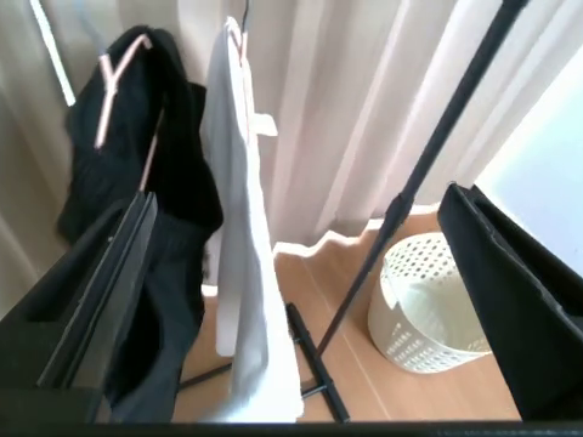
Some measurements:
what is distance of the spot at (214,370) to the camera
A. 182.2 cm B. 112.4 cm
B.
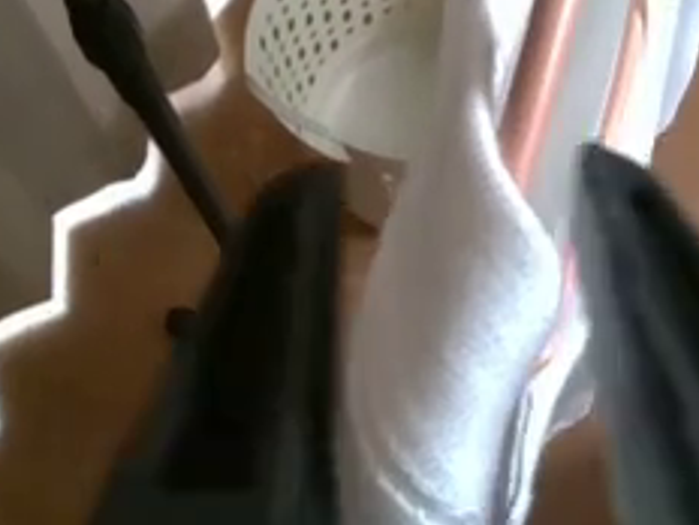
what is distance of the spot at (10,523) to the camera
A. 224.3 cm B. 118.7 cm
B.
